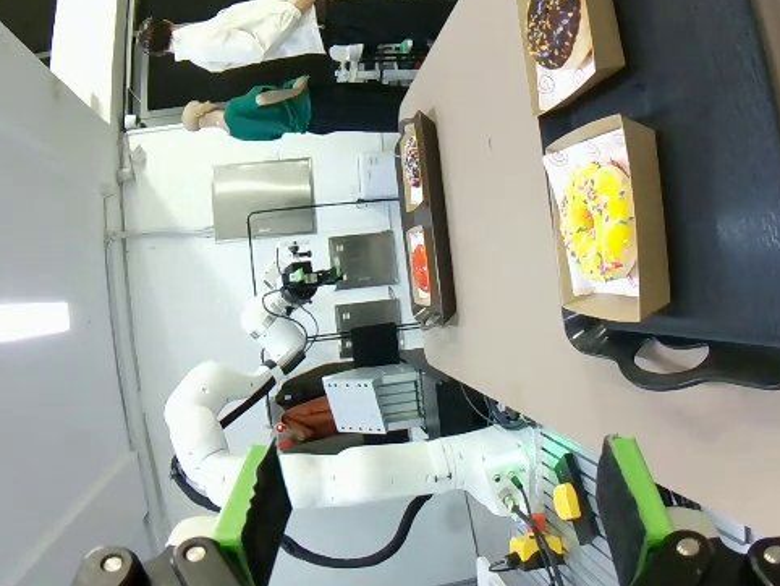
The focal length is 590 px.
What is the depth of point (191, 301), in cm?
414.6
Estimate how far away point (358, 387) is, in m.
2.204
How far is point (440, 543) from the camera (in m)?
4.551
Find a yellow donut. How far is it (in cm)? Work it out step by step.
Position in the image: (597, 212)
Opposite edges: (594, 162), (602, 280)
Size in the image = √((602 − 594)² + (280 − 162)²) = 118 px
Real size ≈ 9.1 cm
Distance from the camera = focal length × real size / size in the image = 590 × 9.1 / 118 = 45.5 cm
